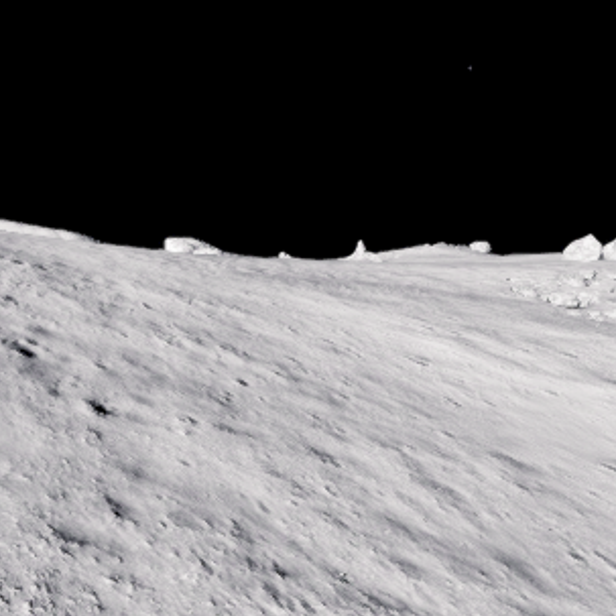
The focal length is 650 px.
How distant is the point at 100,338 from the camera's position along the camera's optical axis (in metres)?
15.8

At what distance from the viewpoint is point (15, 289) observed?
1879 centimetres

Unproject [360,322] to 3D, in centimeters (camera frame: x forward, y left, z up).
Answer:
(2452, -173, -67)

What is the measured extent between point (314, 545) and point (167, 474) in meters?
2.50

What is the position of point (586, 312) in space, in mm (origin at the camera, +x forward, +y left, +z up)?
(30863, -11490, -483)

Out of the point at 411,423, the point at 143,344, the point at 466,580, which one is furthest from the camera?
the point at 143,344

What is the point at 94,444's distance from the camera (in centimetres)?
1002

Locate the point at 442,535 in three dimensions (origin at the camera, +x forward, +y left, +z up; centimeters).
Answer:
(1055, -207, -367)

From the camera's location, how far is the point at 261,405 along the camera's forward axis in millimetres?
14037

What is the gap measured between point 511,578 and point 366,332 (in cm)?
1352

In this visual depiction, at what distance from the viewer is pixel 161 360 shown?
602 inches

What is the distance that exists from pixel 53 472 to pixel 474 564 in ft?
21.0

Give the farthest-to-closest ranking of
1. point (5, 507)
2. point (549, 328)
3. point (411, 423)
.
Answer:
point (549, 328), point (411, 423), point (5, 507)

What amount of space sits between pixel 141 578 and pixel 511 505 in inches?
300

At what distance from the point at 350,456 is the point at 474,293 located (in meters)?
22.1

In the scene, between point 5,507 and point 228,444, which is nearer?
point 5,507

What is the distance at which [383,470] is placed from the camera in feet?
40.6

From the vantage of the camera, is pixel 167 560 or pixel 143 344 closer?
pixel 167 560

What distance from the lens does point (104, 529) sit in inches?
307

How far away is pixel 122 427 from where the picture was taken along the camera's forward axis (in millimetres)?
10964

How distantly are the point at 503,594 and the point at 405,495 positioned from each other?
2.58 meters

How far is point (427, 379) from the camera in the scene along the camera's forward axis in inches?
741

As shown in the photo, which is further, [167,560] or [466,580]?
[466,580]
